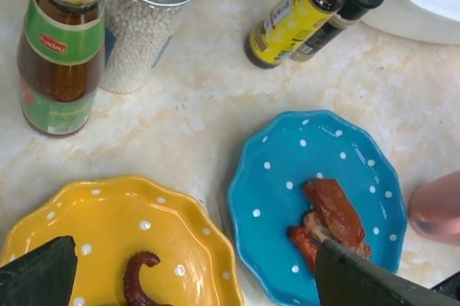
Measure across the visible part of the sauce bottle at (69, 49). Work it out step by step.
True span: about 4.5 cm
Edges: (20, 45), (103, 52)
Apparent span = sqrt((103 - 20)^2 + (52 - 45)^2) = 83 px
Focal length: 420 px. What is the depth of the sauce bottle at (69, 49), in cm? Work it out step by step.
Distance = focal length * true span / apparent span = 420 * 4.5 / 83 = 22.8 cm
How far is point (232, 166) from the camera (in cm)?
39.1
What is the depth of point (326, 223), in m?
0.382
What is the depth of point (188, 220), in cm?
35.3
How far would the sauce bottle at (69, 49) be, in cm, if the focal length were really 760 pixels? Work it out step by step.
Distance = focal length * true span / apparent span = 760 * 4.5 / 83 = 41.2 cm
